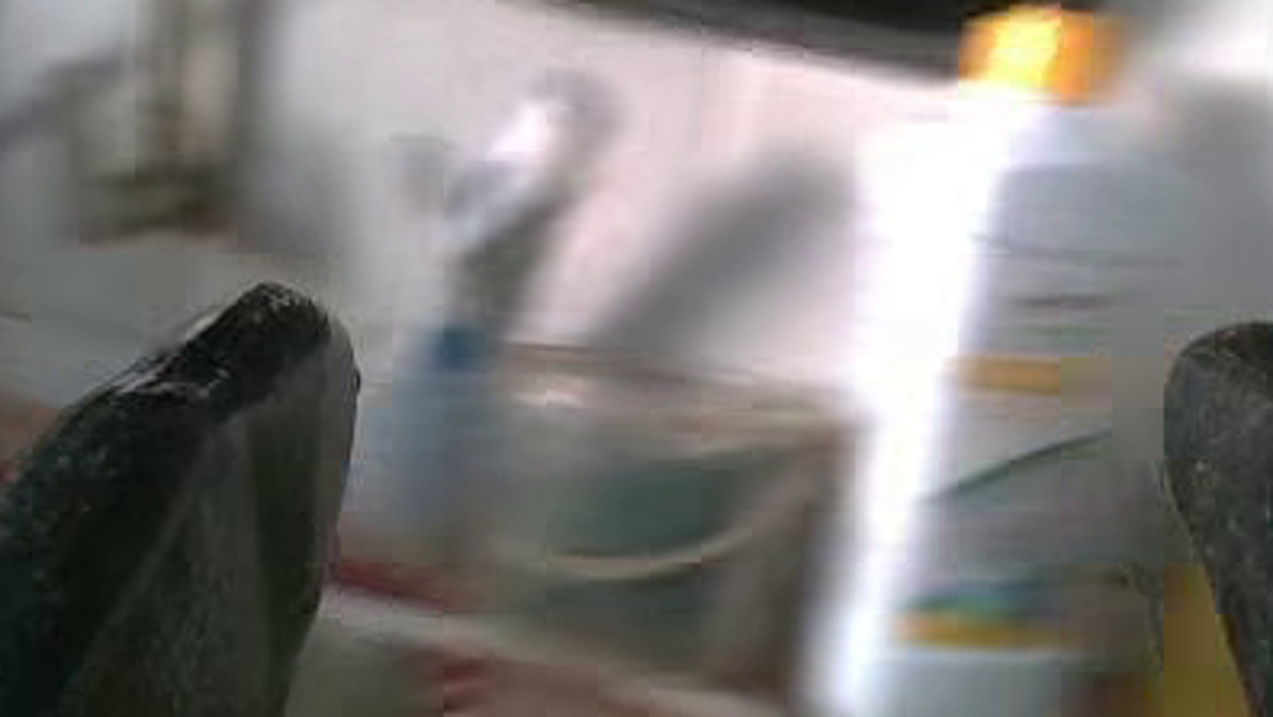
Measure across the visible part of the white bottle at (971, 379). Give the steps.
True size ≈ 7.7 cm
Endpoints: (852, 367), (1108, 393)
Apparent size = √((1108 − 852)² + (393 − 367)²) = 257 px
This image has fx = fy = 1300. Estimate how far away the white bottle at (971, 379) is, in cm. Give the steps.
Depth = focal length × true size ÷ apparent size = 1300 × 7.7 ÷ 257 = 38.9 cm
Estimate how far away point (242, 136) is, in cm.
52.7
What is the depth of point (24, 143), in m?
0.554
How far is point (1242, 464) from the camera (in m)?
0.090
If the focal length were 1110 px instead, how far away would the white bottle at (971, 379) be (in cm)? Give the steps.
Depth = focal length × true size ÷ apparent size = 1110 × 7.7 ÷ 257 = 33.3 cm
